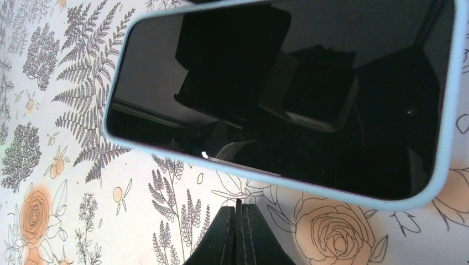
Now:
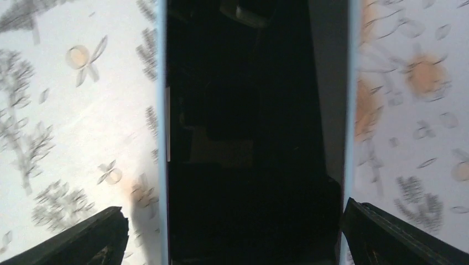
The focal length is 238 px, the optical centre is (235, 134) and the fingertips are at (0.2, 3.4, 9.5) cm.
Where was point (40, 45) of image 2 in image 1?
[102, 188]
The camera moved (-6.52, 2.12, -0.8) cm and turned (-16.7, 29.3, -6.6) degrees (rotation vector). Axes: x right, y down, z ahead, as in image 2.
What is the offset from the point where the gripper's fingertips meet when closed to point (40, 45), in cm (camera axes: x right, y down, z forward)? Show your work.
Same point in image 1: (102, 188)
Lens distortion: small
Without the rotation = (102, 188) rotated by (16.7, -29.3, 6.6) degrees = (-152, 92)
Shift in x = -152 − 40 = -192 px
Pixels from centre = -152 − 235 = -387 px
Depth = (focal length × move right − pixels from centre × move ahead) ÷ shift = (238 × (-6.52) − (-387) × (-0.8)) ÷ (-192) = (-1551.76 − 309.6) ÷ (-192) = -1861.36 ÷ (-192) = 9.7 cm
Right of the camera = (x − centre x) × depth ÷ focal length = (40 − 235) × 9.7 ÷ 238 = -7.9 cm
Down from the camera = (y − centre y) × depth ÷ focal length = (45 − 134) × 9.7 ÷ 238 = -3.6 cm
From the fingertips = (right, down, depth) − fingertips = (-7.9, -3.6, 9.7) − (0.2, 3.4, 9.5) = (-8.1, -7.0, 0.2) cm
If I closed now, would that point be between the fingertips? no
